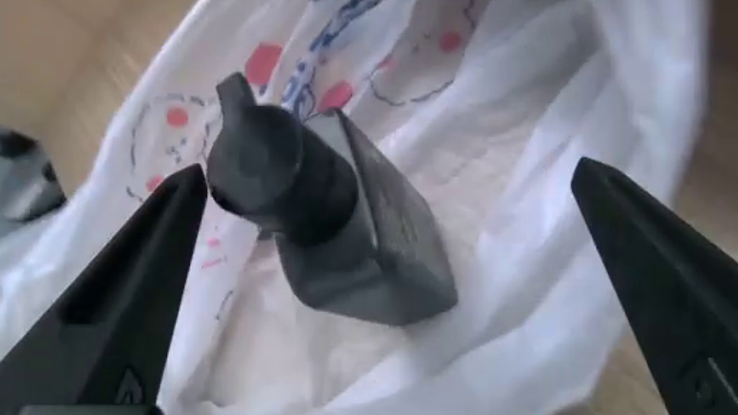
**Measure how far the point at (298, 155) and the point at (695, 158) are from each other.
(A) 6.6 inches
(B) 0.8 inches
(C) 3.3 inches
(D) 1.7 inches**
(A)

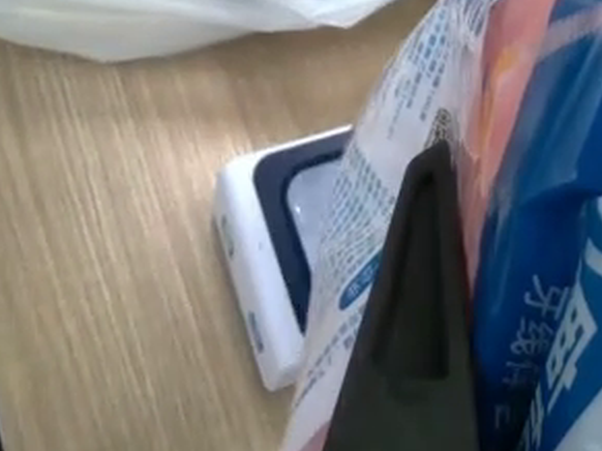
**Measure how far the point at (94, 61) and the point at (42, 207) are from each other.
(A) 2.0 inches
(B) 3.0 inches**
(B)

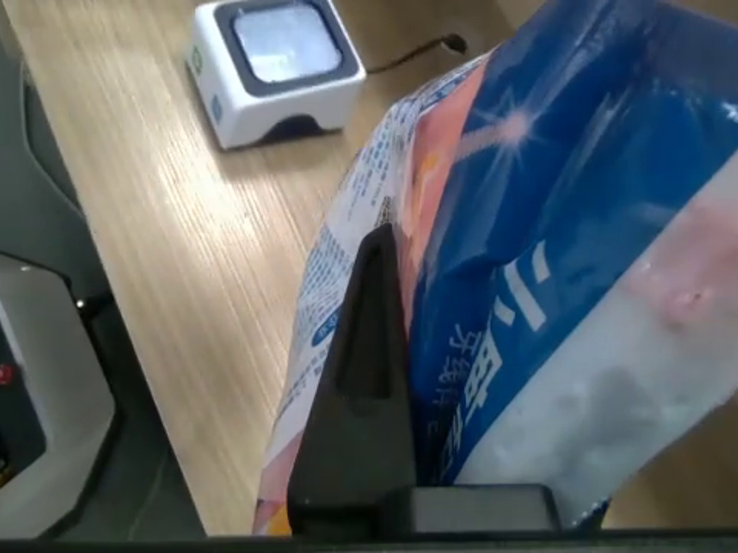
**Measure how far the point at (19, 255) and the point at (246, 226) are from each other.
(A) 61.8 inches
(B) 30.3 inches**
(B)

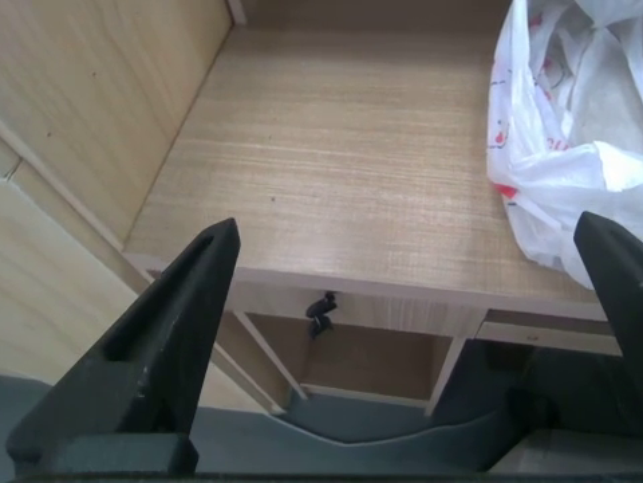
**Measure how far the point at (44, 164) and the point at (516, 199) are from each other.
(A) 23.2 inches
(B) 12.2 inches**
(B)

